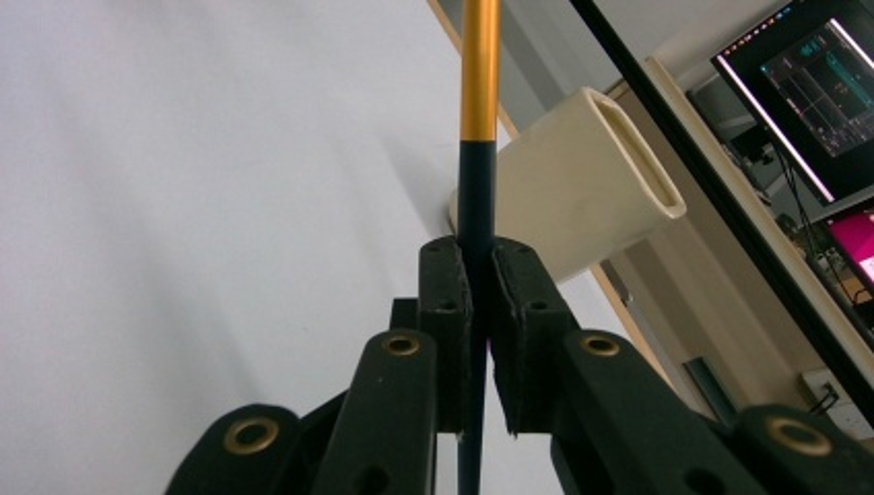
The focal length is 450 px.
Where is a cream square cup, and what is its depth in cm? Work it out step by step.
Location: (572, 186)
Edges: (530, 126), (616, 252)
Span in pixels = √((616 − 530)² + (252 − 126)²) = 153 px
Actual span ≈ 8.0 cm
Distance = focal length × actual span ÷ span in pixels = 450 × 8.0 ÷ 153 = 23.5 cm
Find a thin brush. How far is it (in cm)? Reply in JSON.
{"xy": [477, 124], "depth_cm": 8.4}
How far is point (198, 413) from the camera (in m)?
0.13
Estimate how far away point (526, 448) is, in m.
0.22
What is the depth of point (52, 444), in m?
0.10
